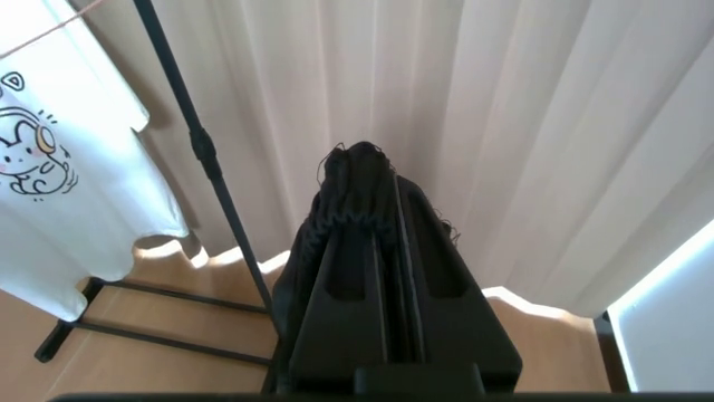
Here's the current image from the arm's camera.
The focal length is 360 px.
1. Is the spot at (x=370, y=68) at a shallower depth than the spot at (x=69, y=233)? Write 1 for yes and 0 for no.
1
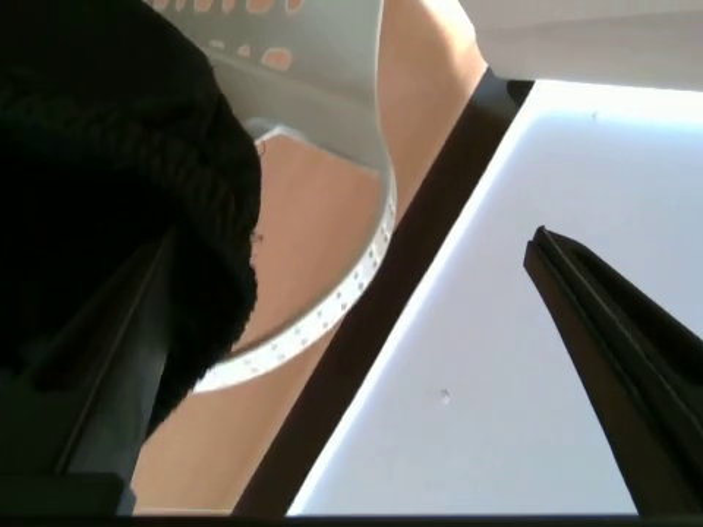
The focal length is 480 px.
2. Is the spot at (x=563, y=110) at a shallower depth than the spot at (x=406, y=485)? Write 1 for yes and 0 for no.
0
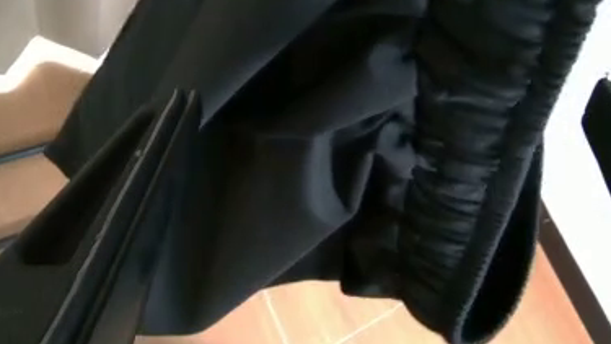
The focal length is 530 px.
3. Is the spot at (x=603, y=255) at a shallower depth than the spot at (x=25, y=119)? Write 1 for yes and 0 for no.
0
